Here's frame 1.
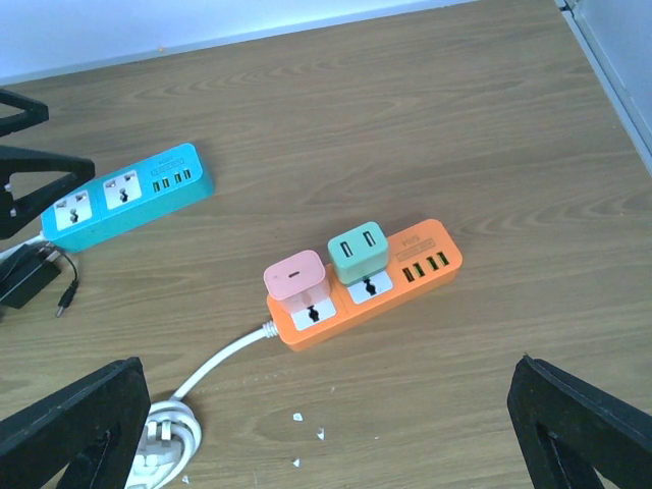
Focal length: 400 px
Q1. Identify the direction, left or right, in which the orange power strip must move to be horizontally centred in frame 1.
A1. Left.

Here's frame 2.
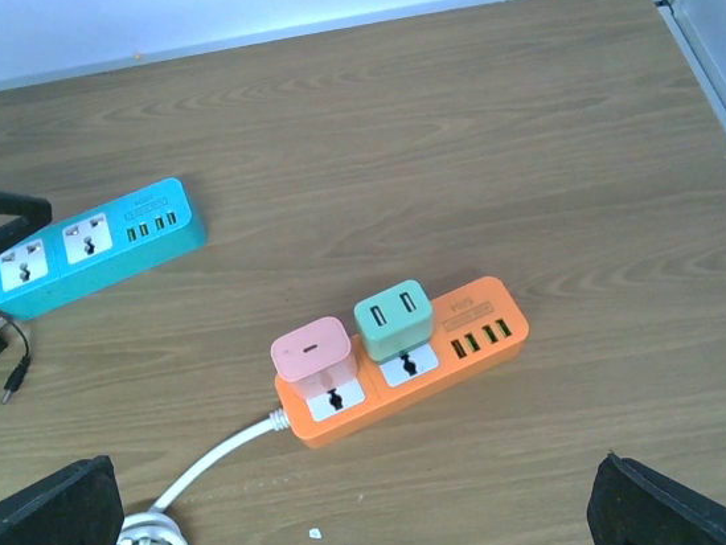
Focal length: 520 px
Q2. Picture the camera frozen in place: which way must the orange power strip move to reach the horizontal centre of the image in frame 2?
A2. Left.

